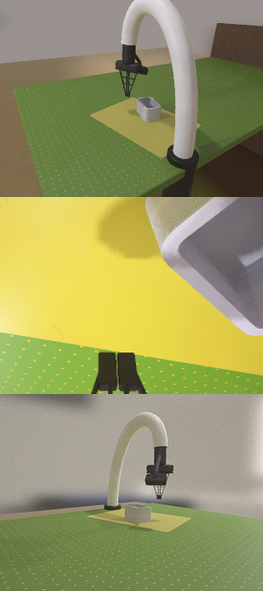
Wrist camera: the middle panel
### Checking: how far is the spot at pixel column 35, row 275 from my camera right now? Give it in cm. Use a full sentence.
The estimated depth of the spot at pixel column 35, row 275 from the camera is 18.1 cm.

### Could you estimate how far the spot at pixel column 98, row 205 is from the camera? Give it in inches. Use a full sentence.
The z-distance from the camera to the spot at pixel column 98, row 205 is 5.8 in.

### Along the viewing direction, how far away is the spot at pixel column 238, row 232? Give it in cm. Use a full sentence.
In camera coordinates, the spot at pixel column 238, row 232 has a depth of 17.1 cm.

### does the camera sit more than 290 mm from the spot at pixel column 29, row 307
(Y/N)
N

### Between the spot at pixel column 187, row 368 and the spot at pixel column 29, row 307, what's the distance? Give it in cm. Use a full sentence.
The direct distance between the spot at pixel column 187, row 368 and the spot at pixel column 29, row 307 works out to 21.0 cm.

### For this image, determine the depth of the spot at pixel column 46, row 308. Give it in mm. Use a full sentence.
Seen from the camera, the spot at pixel column 46, row 308 lies at a depth of 209 mm.

